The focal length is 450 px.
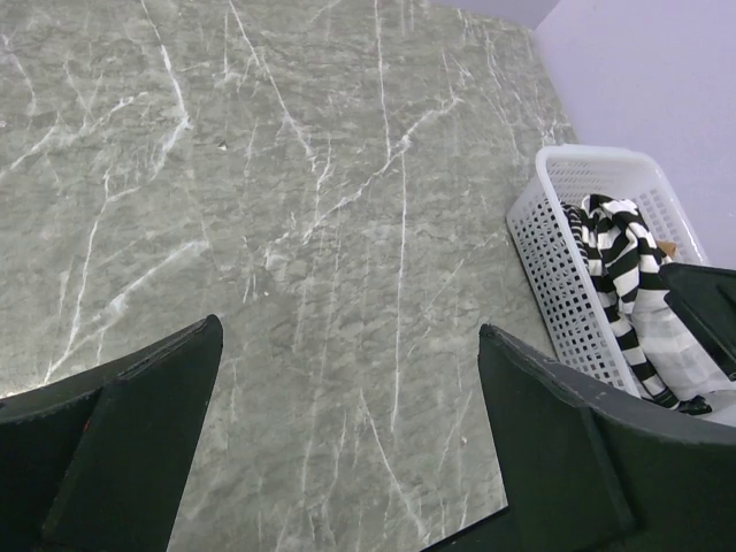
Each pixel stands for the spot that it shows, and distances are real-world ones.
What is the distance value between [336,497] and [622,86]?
737 mm

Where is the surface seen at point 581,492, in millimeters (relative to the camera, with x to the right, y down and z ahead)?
(38, 37, 78)

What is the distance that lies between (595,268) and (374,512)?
345 mm

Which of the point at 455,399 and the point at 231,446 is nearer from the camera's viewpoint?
the point at 231,446

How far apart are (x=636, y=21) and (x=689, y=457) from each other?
85.2cm

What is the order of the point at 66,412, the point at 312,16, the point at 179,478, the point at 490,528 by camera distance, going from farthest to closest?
the point at 312,16
the point at 490,528
the point at 179,478
the point at 66,412

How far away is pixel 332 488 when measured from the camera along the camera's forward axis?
14.99 inches

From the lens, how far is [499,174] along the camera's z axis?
24.85 inches

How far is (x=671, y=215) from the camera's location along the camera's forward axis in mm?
618

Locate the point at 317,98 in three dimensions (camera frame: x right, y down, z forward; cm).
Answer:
(-5.7, -21.3, 53.0)

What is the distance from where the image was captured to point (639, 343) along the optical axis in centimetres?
50.9

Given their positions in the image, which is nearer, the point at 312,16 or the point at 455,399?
the point at 455,399

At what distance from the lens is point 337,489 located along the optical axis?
0.382 metres

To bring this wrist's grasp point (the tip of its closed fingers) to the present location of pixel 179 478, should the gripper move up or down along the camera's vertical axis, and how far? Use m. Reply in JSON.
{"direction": "down", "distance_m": 0.036}

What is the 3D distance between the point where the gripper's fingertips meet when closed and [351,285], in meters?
0.310

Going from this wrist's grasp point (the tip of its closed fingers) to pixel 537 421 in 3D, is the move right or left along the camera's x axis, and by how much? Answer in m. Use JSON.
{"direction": "right", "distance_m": 0.043}

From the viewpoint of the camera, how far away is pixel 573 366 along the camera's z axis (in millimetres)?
520

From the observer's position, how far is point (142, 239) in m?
0.384

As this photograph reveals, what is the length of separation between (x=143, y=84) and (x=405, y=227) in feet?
1.003

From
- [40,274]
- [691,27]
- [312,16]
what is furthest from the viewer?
[691,27]

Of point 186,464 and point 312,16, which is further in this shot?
point 312,16

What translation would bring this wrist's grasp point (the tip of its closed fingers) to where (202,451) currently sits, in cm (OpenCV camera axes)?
(-12.1, 11.6, 19.8)

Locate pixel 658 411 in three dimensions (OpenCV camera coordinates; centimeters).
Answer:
(5.3, 2.4, 8.1)

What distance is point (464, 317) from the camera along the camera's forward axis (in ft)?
1.672

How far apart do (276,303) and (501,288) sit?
0.284m

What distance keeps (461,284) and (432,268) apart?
41mm

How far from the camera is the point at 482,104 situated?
2.208 ft
